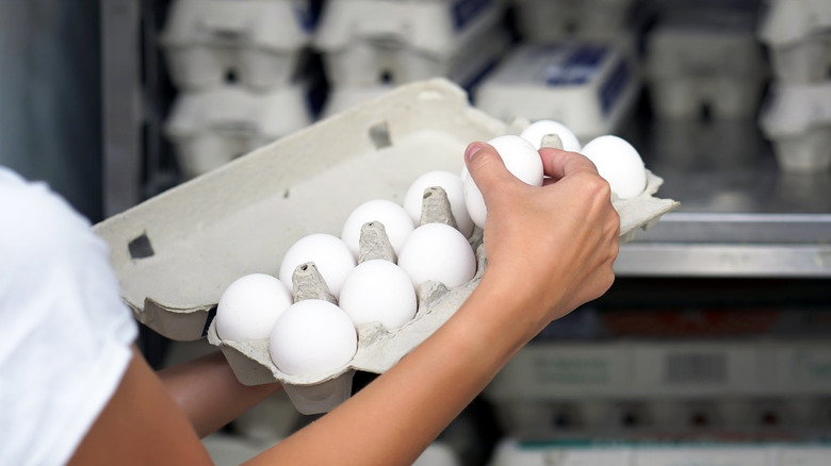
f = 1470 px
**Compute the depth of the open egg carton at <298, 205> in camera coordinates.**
85.7cm.

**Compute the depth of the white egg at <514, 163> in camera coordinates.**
72.1cm.

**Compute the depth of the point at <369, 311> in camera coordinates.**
70.6cm.

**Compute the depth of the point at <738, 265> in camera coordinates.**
103.7cm.

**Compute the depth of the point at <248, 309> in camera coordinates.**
71.5cm.

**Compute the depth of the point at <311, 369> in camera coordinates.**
68.5cm.

